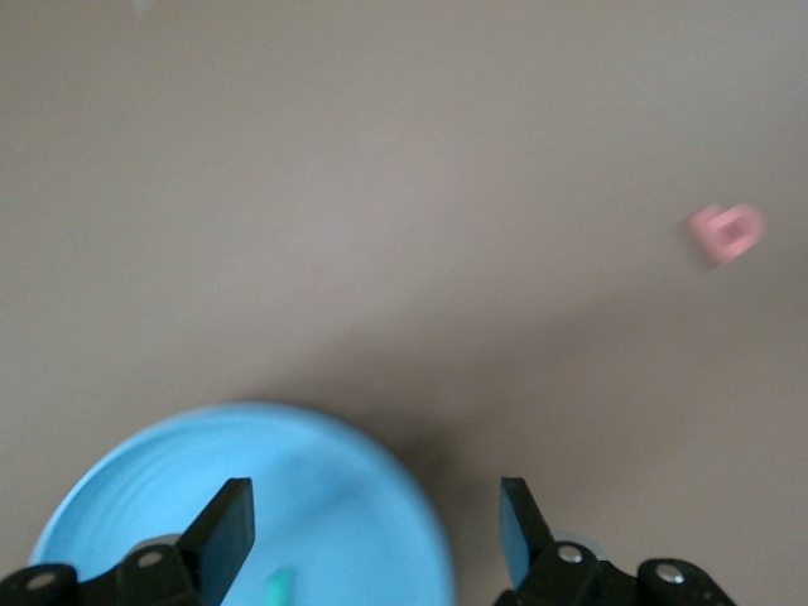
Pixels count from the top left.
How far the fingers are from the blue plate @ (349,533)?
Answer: 10.4 centimetres.
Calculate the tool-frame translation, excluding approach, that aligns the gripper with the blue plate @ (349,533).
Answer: Left by 2.0 centimetres / down by 6.1 centimetres.
